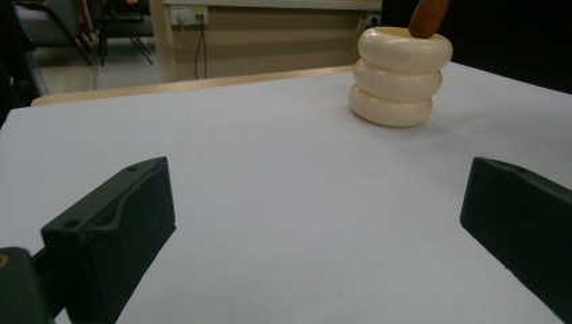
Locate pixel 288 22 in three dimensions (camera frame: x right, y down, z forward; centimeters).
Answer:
(1.0, -76.6, 159.9)

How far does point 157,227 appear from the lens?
0.268 ft

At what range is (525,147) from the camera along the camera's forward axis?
33.2 centimetres

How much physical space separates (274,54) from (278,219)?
5.214 feet

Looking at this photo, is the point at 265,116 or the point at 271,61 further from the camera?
the point at 271,61

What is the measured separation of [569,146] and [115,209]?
1.520 feet

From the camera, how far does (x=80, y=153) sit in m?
0.260

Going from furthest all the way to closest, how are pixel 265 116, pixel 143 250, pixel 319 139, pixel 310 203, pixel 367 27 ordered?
1. pixel 367 27
2. pixel 265 116
3. pixel 319 139
4. pixel 310 203
5. pixel 143 250

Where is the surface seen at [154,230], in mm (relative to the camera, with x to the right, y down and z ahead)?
(-36, 19, 81)

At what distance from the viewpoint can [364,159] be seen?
285mm

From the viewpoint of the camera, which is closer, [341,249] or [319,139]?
[341,249]

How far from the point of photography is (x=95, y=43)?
3241 mm

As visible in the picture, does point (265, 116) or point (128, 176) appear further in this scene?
point (265, 116)

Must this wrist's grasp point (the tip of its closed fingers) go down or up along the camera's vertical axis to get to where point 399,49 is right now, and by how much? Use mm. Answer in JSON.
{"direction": "up", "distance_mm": 120}

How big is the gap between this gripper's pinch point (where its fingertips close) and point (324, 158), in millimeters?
172

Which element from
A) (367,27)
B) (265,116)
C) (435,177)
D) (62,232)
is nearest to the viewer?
(62,232)

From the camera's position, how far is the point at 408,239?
0.656 feet

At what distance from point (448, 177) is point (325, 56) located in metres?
1.668

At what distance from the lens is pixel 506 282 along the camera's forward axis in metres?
0.176

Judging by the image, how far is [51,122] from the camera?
1.003 feet

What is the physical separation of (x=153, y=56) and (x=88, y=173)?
330.3 cm

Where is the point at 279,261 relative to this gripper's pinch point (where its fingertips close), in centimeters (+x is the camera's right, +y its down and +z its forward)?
(-1.4, 5.8, 6.7)

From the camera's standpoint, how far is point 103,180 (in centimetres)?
23.0

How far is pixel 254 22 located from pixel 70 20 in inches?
90.20

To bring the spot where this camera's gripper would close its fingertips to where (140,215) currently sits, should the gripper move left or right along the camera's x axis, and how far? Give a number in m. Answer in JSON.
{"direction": "left", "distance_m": 0.047}

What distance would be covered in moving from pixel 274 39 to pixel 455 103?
1.351m

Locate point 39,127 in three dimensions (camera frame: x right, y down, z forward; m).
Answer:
(-0.250, -0.035, 0.295)
